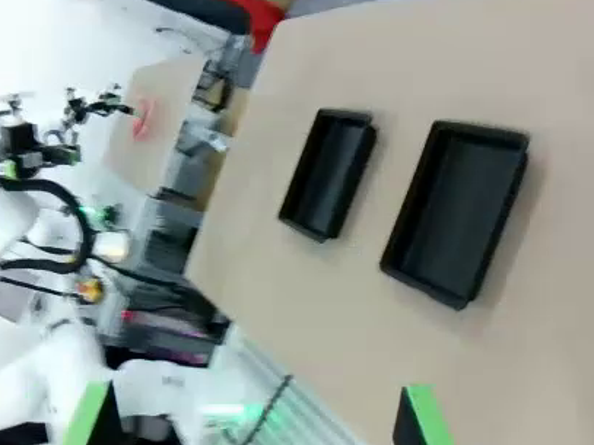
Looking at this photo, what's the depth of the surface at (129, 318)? 2.049 m, roughly.
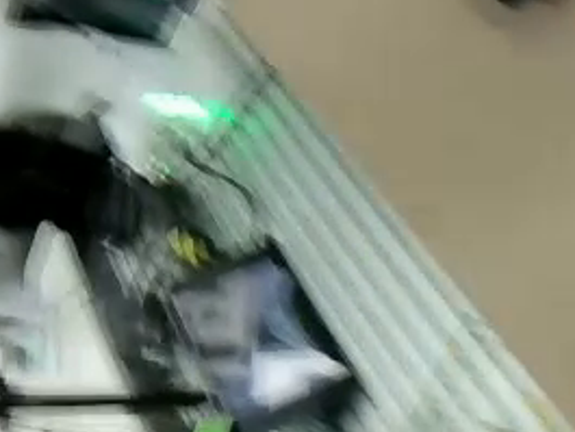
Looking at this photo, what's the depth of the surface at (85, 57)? 1.001 m, roughly.
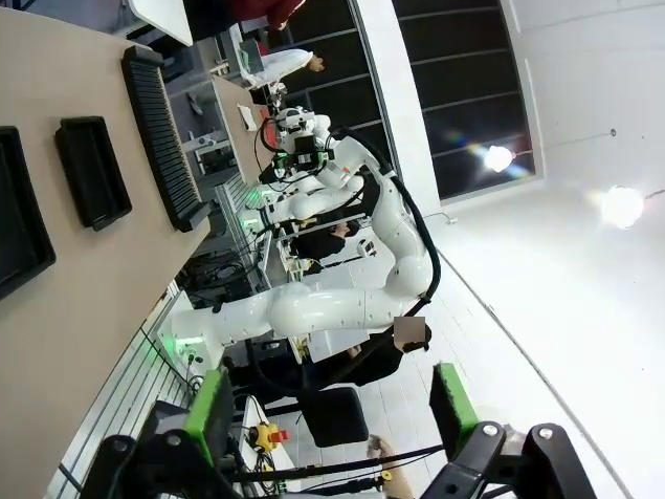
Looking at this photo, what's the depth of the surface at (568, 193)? 4.291 m, roughly.
